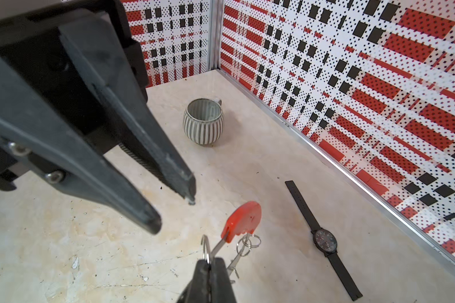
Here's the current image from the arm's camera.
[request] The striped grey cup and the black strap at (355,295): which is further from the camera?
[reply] The striped grey cup.
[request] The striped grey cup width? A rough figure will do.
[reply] 0.09m.
